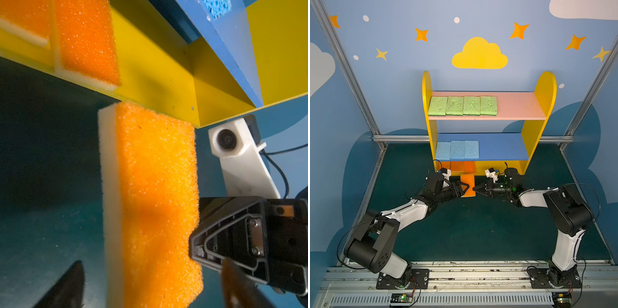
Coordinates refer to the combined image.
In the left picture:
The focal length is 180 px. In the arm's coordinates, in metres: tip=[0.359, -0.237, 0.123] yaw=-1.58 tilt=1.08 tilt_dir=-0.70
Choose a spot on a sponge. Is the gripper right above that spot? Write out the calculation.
Sponge: pixel (155, 193)
Where the gripper would land: (142, 262)
Gap right in the image ≈ 0.005 m
Gap up in the image ≈ 0.034 m
Image right, in the arm's axes = (cos(yaw), sin(yaw)) = (cos(-1.58), sin(-1.58)) = (-0.009, -1.000)
Image up, in the arm's axes = (-sin(yaw), cos(yaw)) = (1.000, -0.009)
Move = gap right × image right + gap up × image up = 0.005 × (-0.009, -1.000) + 0.034 × (1.000, -0.009) = (0.034, -0.005) m
Goal = tip + move = (0.359, -0.237) + (0.034, -0.005) = (0.393, -0.242) m
Length of the move = √(0.034² + (-0.005)²) = 0.034 m
Lined up (within 0.02 m)? 0.034 ≥ 0.02, so no
